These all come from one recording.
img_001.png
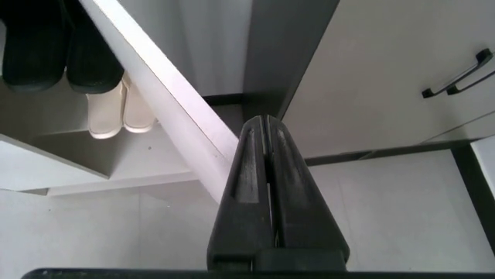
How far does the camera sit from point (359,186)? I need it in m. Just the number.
0.979

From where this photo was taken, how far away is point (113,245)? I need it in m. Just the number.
0.864

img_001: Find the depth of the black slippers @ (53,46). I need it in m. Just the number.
0.364

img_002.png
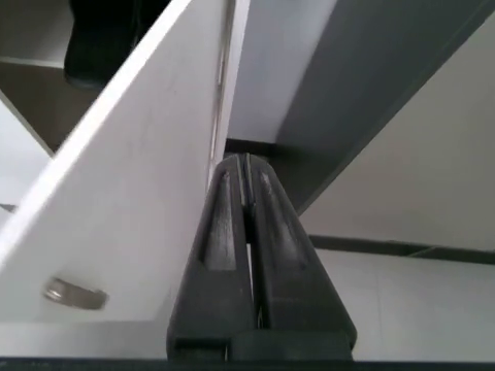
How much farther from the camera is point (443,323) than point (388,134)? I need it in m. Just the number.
0.618

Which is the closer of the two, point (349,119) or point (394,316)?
point (349,119)

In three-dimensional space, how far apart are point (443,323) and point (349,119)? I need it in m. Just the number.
0.851

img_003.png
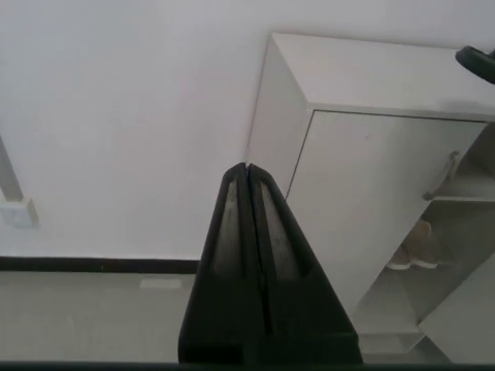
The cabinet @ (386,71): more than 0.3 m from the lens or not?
yep

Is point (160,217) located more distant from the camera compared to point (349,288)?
yep

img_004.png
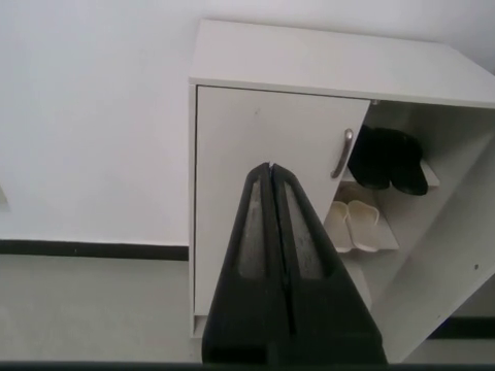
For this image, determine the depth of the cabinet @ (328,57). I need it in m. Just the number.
0.569

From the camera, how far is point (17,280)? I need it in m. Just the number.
1.028

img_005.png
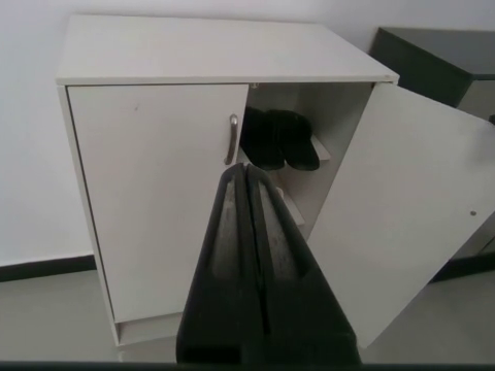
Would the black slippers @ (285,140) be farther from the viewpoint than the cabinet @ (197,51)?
yep

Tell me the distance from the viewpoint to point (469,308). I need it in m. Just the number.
1.345

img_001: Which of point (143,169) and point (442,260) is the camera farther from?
point (442,260)

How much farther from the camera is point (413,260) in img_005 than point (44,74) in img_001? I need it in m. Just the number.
0.328

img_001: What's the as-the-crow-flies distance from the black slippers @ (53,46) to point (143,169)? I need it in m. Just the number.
0.469

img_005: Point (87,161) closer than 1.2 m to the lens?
yep

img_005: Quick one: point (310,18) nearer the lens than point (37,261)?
yep

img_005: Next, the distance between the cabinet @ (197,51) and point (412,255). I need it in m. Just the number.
0.549

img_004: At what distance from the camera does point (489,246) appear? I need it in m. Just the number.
0.595

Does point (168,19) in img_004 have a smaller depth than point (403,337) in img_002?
yep

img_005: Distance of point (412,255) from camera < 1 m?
yep

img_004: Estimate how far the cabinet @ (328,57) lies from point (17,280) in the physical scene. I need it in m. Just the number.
1.093

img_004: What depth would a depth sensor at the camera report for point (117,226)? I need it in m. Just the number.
1.034

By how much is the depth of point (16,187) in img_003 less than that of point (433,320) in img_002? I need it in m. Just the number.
0.245

